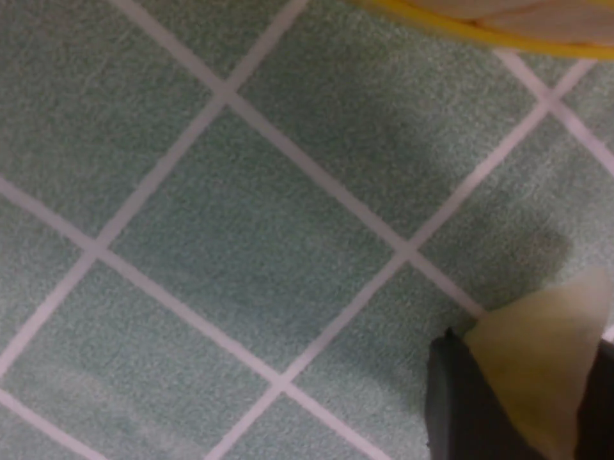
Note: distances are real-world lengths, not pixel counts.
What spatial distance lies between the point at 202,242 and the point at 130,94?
1.27 inches

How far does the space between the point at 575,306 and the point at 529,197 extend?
0.025 m

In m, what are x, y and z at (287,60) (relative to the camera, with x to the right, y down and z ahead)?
(-0.004, -0.033, 0.112)

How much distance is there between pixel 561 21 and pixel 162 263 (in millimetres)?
87

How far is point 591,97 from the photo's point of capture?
121mm

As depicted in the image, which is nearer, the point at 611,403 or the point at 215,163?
the point at 611,403

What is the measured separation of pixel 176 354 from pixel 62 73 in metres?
0.062

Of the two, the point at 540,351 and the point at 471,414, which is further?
the point at 540,351

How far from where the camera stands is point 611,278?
5.15 inches

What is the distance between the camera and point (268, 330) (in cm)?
12.6

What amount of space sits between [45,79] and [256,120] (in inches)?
1.60

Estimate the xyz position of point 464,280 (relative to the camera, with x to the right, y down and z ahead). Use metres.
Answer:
(0.034, 0.011, 0.127)

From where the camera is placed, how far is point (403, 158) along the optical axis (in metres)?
0.120

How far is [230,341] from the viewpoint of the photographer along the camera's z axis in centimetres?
12.6

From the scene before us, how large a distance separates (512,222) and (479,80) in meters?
0.031

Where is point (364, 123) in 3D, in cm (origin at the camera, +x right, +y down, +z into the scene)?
(1.1, -2.1, 11.7)

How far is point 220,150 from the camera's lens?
0.379ft

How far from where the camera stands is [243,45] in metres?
0.111

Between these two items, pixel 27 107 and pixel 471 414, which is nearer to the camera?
pixel 471 414

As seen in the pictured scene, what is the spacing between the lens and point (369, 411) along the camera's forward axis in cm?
13.3

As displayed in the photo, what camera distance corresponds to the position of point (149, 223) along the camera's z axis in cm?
11.8
